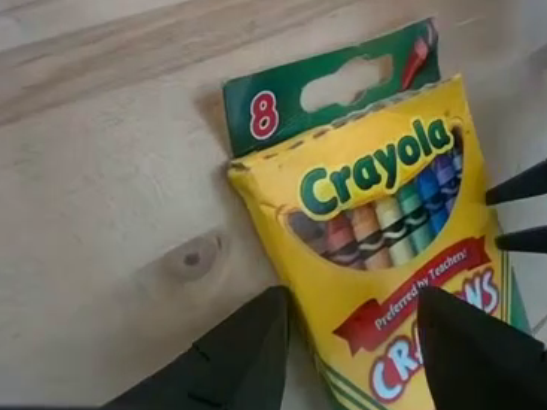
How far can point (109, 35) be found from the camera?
0.092m

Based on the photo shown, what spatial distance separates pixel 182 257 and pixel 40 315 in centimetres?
2.7

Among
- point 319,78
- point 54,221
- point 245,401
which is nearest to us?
point 245,401

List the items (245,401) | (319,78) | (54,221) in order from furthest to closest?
1. (319,78)
2. (54,221)
3. (245,401)

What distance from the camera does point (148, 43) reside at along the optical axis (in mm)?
95

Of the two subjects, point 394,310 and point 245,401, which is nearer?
point 245,401

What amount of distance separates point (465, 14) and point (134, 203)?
112 mm

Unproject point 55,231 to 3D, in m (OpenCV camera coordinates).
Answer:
(-0.038, 0.005, 0.087)

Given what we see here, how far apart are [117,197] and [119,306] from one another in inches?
0.80

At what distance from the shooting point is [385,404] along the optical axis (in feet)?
0.364

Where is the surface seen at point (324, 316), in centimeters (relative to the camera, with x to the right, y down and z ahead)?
(1.1, 2.4, 10.3)

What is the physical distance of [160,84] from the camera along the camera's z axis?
3.80 inches

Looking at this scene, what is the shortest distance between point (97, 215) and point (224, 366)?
3.9 centimetres

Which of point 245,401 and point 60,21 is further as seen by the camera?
point 60,21

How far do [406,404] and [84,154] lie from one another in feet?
0.299

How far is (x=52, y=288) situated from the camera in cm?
8.7

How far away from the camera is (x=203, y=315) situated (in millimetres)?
100

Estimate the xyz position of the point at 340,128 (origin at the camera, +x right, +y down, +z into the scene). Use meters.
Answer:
(0.015, -0.017, 0.106)

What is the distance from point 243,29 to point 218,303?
59 millimetres

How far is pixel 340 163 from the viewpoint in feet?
0.346

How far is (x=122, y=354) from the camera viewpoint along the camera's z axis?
0.092m

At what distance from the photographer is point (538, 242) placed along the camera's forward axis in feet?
0.399

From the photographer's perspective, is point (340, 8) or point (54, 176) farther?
point (340, 8)
